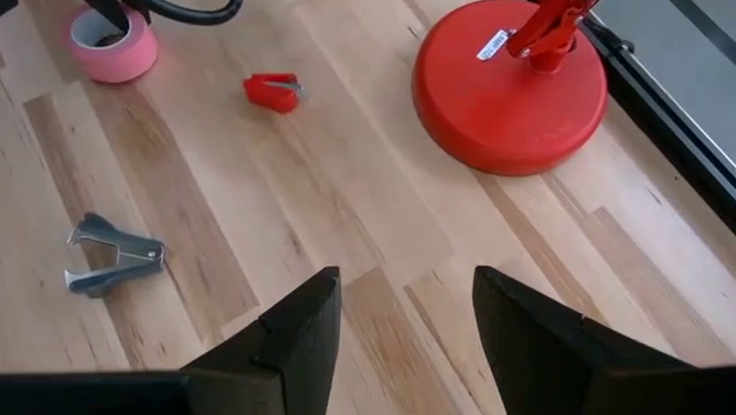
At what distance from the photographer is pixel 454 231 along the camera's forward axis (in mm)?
289

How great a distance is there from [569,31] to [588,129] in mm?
71

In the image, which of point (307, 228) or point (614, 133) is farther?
point (614, 133)

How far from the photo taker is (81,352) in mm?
259

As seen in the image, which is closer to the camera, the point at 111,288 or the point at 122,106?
the point at 111,288

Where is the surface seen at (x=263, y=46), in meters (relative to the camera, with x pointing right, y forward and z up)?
(-0.087, 0.337, 0.134)

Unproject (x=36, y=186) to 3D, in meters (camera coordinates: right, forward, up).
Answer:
(-0.242, 0.294, 0.015)

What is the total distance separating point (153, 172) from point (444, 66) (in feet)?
0.758

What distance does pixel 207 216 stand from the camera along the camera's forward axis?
0.290m

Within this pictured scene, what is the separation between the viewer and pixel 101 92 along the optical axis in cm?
32.0

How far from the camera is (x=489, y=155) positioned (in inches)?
11.34

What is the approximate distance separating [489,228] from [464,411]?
124 mm

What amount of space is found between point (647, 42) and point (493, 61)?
1.463m

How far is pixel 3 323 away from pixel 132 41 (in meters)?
0.215

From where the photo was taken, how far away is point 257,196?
0.295 meters

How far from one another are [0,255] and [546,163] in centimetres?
38.9

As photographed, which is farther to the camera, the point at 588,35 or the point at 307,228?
the point at 588,35

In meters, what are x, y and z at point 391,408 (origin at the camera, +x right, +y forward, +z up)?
(0.015, 0.252, -0.127)

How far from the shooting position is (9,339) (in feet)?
0.856

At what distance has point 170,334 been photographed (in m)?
0.264

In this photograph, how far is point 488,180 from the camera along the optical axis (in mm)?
302

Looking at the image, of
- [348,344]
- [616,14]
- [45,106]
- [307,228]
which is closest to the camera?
[348,344]

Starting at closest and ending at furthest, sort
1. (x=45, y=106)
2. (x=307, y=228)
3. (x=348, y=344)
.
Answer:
(x=348, y=344)
(x=307, y=228)
(x=45, y=106)
